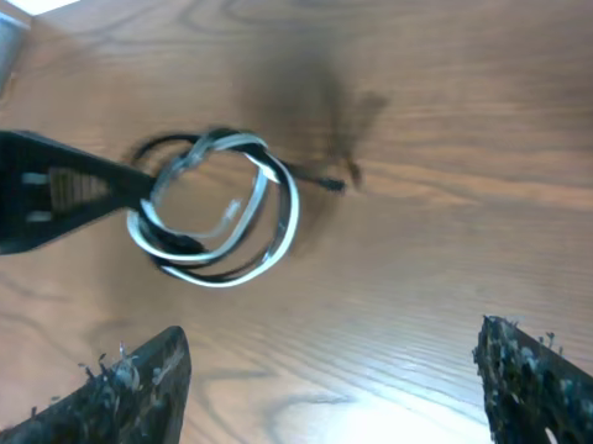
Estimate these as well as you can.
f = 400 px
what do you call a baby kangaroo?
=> A joey
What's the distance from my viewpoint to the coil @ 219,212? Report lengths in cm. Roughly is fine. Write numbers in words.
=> forty-seven centimetres
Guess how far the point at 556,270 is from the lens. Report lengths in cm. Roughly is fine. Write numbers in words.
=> twenty-eight centimetres
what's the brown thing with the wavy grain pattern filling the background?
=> It's a wood-grain surface, probably a tabletop.
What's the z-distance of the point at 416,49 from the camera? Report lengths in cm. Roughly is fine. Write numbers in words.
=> thirty-eight centimetres
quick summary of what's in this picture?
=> A black gripper jaw is holding a looped bundle of black and pale cable above a wood-grain surface, with two dark, rough-edged fingertips at the bottom of the frame.
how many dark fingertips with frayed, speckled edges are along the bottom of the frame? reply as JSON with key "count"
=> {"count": 2}
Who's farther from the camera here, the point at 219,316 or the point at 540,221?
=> the point at 219,316
